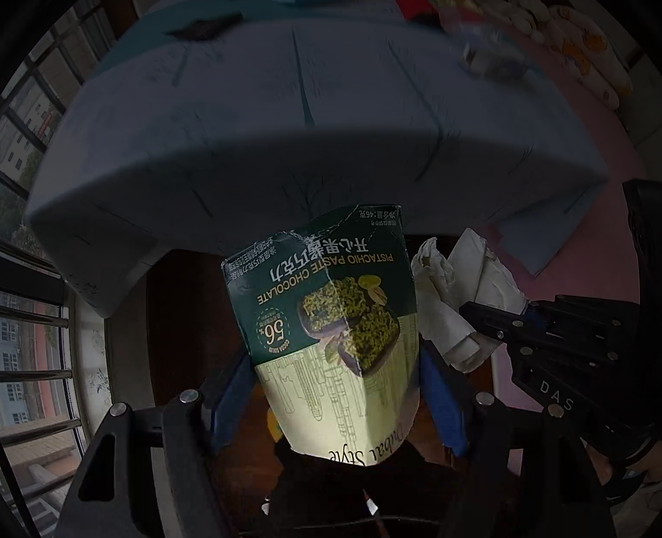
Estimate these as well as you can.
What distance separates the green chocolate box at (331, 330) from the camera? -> roughly 3.3 inches
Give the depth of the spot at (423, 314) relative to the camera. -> roughly 5.5 inches
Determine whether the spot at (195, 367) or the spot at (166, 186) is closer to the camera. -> the spot at (166, 186)
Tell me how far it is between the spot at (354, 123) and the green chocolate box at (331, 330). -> roughly 4.8 inches
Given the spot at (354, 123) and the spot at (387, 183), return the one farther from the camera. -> the spot at (387, 183)
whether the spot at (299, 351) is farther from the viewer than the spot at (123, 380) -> no
